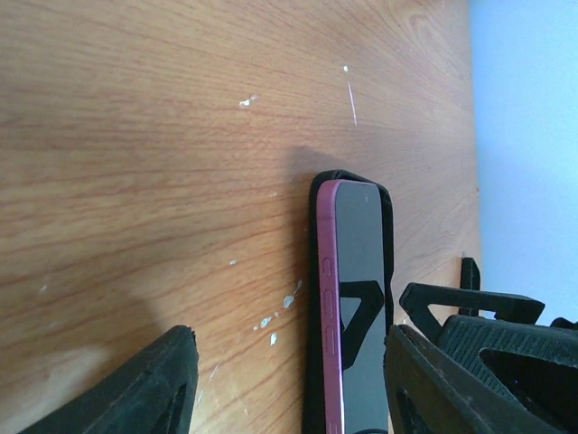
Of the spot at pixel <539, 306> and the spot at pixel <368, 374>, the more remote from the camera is the spot at pixel <539, 306>.
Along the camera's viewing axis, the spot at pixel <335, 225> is 137 mm out.
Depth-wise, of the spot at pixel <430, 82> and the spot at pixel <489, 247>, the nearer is the spot at pixel <430, 82>.
